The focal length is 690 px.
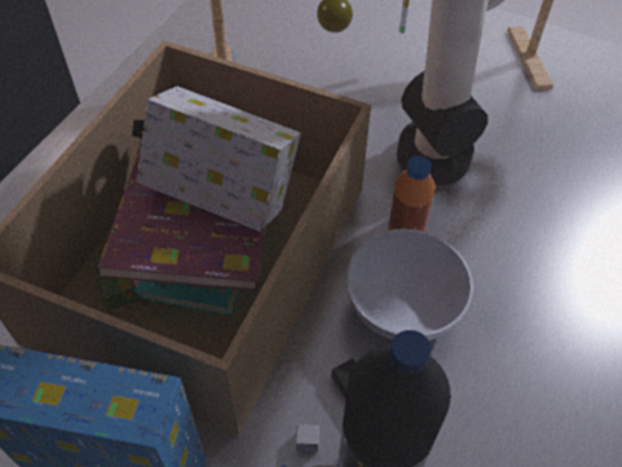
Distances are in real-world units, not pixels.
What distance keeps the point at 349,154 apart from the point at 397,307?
208 millimetres

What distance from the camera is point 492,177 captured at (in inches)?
40.68

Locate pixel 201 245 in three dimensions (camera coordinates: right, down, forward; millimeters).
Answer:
(-123, 13, 786)

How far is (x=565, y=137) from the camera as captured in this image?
108.7cm

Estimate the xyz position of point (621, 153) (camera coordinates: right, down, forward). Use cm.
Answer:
(49.2, -12.7, 106.8)

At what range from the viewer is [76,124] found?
1.086 metres

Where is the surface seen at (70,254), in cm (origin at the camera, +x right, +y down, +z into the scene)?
(-30.3, 2.6, 88.9)

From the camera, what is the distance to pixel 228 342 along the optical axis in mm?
861

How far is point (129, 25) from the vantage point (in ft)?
8.416

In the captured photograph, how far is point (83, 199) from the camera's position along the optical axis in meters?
0.876

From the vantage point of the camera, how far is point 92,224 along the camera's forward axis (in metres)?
0.915

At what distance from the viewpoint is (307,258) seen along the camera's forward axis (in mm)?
821

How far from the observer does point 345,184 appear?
0.891 m
